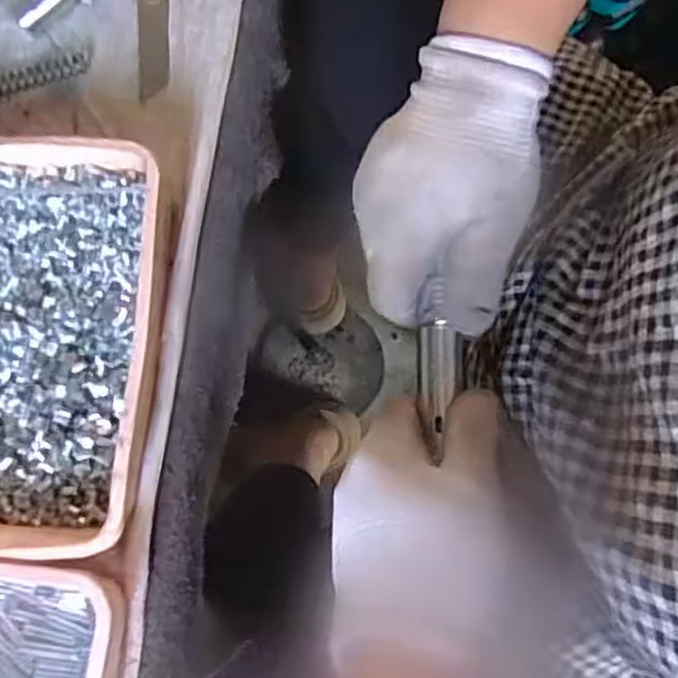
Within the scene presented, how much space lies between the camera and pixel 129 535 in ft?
1.22

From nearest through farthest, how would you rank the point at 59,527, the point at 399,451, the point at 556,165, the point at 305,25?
the point at 399,451 → the point at 59,527 → the point at 556,165 → the point at 305,25

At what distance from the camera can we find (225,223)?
40.1 cm

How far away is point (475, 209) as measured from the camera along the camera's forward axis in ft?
0.95

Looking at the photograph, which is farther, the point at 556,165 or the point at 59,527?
the point at 556,165

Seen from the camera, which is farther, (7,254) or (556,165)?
(556,165)

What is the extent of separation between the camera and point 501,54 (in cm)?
28.7

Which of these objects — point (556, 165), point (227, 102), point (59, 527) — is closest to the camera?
point (59, 527)

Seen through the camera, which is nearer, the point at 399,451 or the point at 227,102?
the point at 399,451

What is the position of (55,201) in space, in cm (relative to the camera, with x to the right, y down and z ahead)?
(-14.9, -7.5, 38.4)

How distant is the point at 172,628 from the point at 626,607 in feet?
0.75

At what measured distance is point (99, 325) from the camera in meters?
0.38

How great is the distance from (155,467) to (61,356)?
0.08m

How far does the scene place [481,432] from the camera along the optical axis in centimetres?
29.6

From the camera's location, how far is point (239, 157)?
40.4cm

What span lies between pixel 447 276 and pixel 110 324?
18.6 centimetres

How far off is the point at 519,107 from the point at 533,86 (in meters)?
0.01

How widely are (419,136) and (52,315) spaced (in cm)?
21.3

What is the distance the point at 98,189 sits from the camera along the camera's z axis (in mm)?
380

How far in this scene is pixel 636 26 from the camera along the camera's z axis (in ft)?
2.26

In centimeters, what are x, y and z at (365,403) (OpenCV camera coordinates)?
(3.9, 8.4, 96.3)

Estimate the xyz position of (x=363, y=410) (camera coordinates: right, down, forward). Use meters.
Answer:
(0.037, 0.092, 0.955)

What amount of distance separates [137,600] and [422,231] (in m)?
0.23
